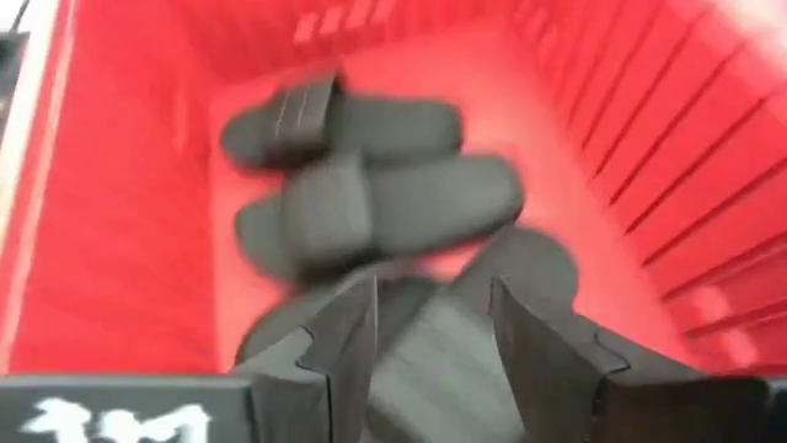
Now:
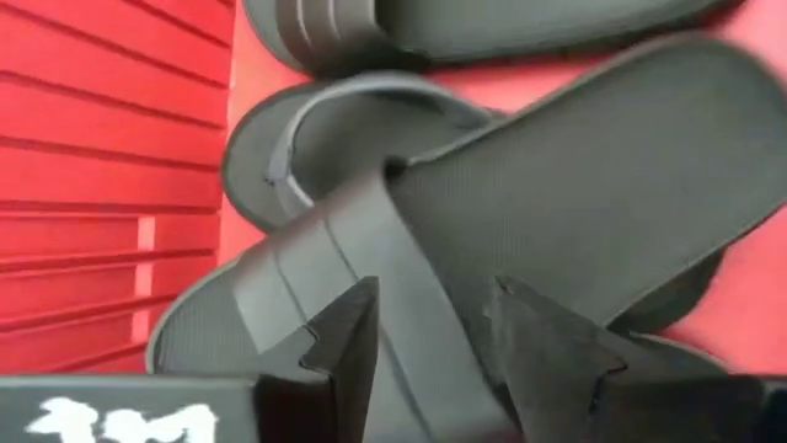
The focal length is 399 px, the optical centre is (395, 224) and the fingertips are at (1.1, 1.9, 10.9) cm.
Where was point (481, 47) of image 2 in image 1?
[417, 242]
